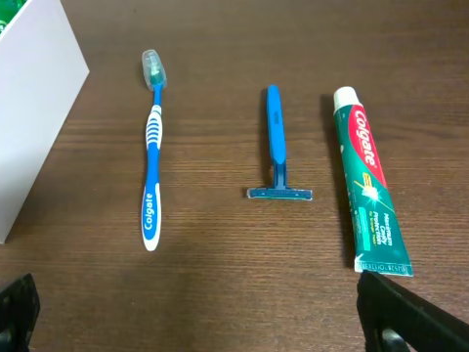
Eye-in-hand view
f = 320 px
**If the camera image were accidentally flipped horizontally twice, which side of the gripper would the blue razor at x=276, y=147 be on, right or left?**
right

**Measured horizontally, which side edge of the photo is a shorter distance from the blue toothbrush at x=154, y=166: right or left?**
left

**Gust hitting the toothpaste tube at x=368, y=186 on its outward-facing side: would it move right or left in the photo?**
left

**Splitting the image with a vertical line between the toothpaste tube at x=368, y=186 and the blue toothbrush at x=154, y=166, is the toothpaste tube at x=368, y=186 in the left or right part?**
right

